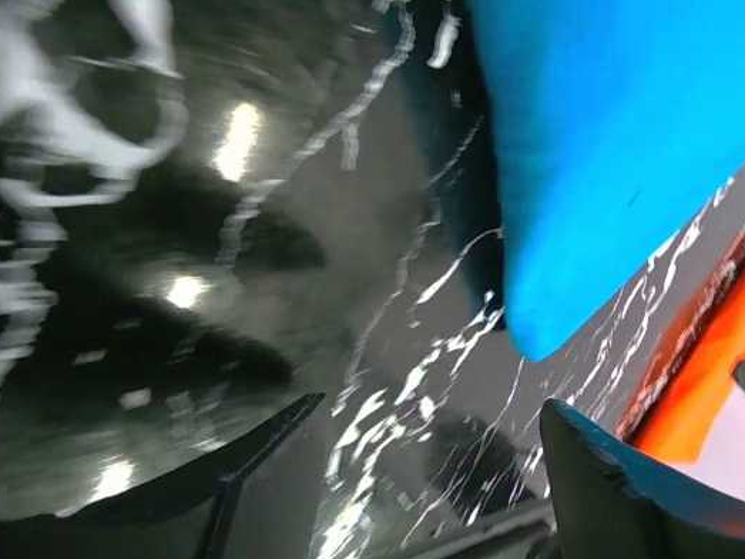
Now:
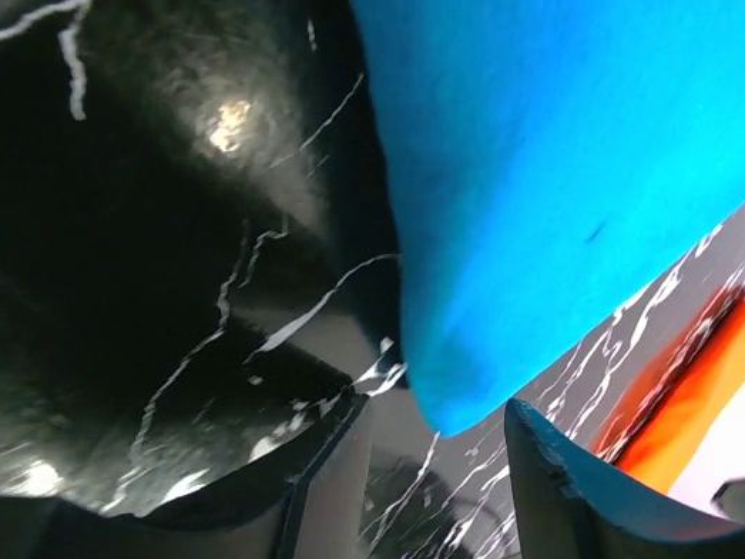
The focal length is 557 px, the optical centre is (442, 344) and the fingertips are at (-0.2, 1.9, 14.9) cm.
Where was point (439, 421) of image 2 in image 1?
[527, 348]
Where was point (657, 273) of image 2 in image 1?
[681, 223]
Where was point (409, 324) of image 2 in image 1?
[508, 280]
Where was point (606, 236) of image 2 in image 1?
[640, 201]
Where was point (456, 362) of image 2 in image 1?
[538, 305]
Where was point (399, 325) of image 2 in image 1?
[502, 280]
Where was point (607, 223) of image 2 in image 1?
[640, 192]
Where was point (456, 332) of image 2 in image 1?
[537, 284]
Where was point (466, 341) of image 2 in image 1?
[544, 289]
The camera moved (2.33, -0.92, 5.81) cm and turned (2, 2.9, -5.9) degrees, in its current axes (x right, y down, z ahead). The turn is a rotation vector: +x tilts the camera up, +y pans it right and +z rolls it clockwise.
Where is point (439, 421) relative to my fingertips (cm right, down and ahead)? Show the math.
In image 1: (527, 348)
Lens distortion: small
Without the rotation = (527, 348) rotated by (-2, -2.9, 5.9) degrees = (497, 375)
Shift in x = 497 - 439 = 58 px
Pixels from centre = 497 - 442 = 55 px
Depth = (focal length * move right - pixels from centre * move ahead) / shift = (557 * 2.33 - 55 * 5.81) / 58 = (1297.81 - 319.55) / 58 = 978.26 / 58 = 16.9 cm
Right of the camera = (x - centre x) * depth / focal length = (439 - 442) * 16.9 / 557 = -0.1 cm
Down from the camera = (y - centre y) * depth / focal length = (421 - 344) * 16.9 / 557 = 2.3 cm
From the fingertips = (right, down, depth) - fingertips = (-0.1, 2.3, 16.9) - (-0.2, 1.9, 14.9) = (0.1, 0.4, 2.0) cm
Would the fingertips close on that exact spot? maybe
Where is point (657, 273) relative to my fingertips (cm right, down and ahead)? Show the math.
In image 1: (681, 223)
Lens distortion: small
Without the rotation = (681, 223) rotated by (-2, -2.9, 5.9) degrees = (657, 268)
Shift in y = 268 - 273 = -5 px, too small to triangulate
Depth by eye: about 19.6 cm
Right of the camera = (x - centre x) * depth / focal length = (657 - 442) * 19.6 / 557 = 7.6 cm
Down from the camera = (y - centre y) * depth / focal length = (273 - 344) * 19.6 / 557 = -2.5 cm
From the fingertips = (right, down, depth) - fingertips = (7.6, -2.5, 19.6) - (-0.2, 1.9, 14.9) = (7.8, -4.4, 4.7) cm
Would the fingertips close on that exact spot? no
